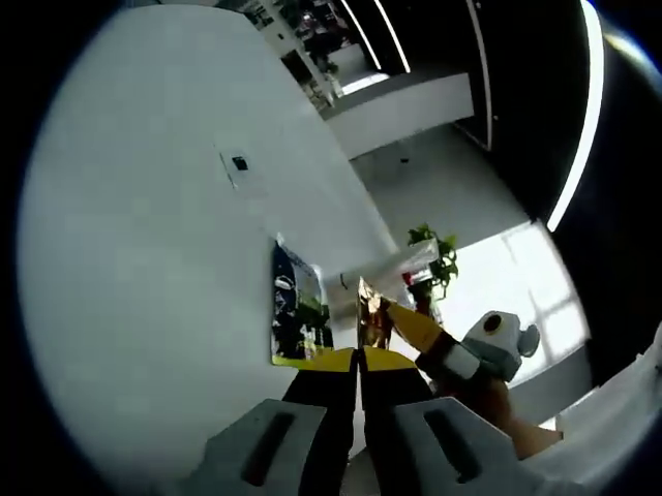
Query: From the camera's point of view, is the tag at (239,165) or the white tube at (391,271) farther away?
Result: The white tube.
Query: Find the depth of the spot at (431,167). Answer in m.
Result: About 2.92 meters.
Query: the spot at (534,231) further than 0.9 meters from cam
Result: Yes.
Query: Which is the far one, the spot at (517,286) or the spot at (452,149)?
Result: The spot at (452,149).
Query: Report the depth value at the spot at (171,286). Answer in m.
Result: About 0.11 meters.
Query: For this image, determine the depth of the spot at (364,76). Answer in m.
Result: About 4.14 meters.
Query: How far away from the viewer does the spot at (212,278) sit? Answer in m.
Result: About 0.16 meters.
